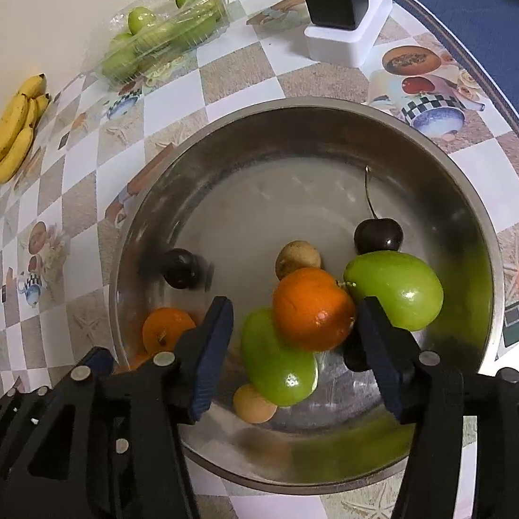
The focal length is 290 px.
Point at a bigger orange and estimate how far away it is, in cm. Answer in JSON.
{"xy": [314, 308], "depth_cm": 12.0}
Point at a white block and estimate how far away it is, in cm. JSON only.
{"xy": [349, 44], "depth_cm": 18.6}
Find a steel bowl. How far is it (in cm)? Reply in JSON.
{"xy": [295, 102], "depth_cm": 17.0}
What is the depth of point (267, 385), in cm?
12.9
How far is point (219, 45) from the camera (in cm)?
25.4
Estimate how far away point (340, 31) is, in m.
0.188
